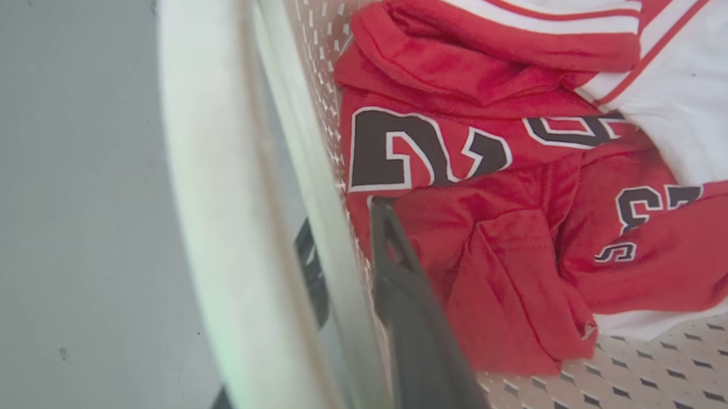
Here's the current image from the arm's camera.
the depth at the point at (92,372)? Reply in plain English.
The point at (92,372) is at a depth of 23.1 cm.

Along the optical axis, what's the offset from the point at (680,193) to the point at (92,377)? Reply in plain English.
From the viewpoint, the point at (92,377) is farther than the point at (680,193) by approximately 6.2 cm.

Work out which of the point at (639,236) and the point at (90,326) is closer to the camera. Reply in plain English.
Comparing how far the point at (639,236) and the point at (90,326) are from the camera, the nearer is the point at (639,236).

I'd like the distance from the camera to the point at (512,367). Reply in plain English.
In camera coordinates, the point at (512,367) has a depth of 17.4 cm.

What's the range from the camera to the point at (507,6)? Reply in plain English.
Along the camera's viewing axis, the point at (507,6) is 16.8 cm out.

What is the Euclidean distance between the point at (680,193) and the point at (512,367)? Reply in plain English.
distance from the point at (680,193) to the point at (512,367) is roughly 11.0 cm

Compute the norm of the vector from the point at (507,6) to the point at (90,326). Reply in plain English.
The distance of the point at (507,6) from the point at (90,326) is about 29.5 cm.

